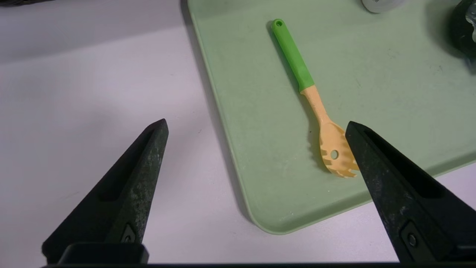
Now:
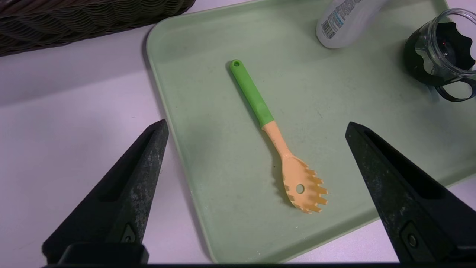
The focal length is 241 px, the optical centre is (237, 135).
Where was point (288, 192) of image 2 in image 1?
[324, 156]
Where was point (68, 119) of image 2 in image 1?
[107, 73]
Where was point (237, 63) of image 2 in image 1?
[279, 23]
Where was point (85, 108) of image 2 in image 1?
[124, 62]
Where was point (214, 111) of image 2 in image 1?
[254, 72]
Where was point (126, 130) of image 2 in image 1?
[166, 87]
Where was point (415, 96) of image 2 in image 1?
[456, 68]
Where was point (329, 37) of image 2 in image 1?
[375, 0]
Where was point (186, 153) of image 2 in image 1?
[225, 113]
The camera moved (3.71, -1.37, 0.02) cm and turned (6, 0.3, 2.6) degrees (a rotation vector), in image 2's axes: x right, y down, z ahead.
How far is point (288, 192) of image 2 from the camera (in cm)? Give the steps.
Same point in image 1: (324, 156)
Lens distortion: small
Corrected for the turn = (324, 156) rotated by (-6, -0.3, -2.6) degrees = (325, 178)
Parallax in x = 325 - 288 = 37 px
Pixels from centre = 325 - 237 = 88 px
Depth = (focal length × move right - pixels from centre × move ahead) / parallax = (241 × 3.71 - 88 × 0.02) / 37 = (894.11 - 1.76) / 37 = 892.35 / 37 = 24.1 cm
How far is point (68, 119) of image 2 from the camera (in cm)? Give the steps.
Same point in image 1: (107, 73)
Lens distortion: small
Corrected for the turn = (107, 73) rotated by (-6, -0.3, -2.6) degrees = (106, 105)
Parallax in x = 106 - 68 = 38 px
Pixels from centre = 106 - 237 = -131 px
Depth = (focal length × move right - pixels from centre × move ahead) / parallax = (241 × 3.71 - (-131) × 0.02) / 38 = (894.11 - (-2.62)) / 38 = 896.73 / 38 = 23.6 cm
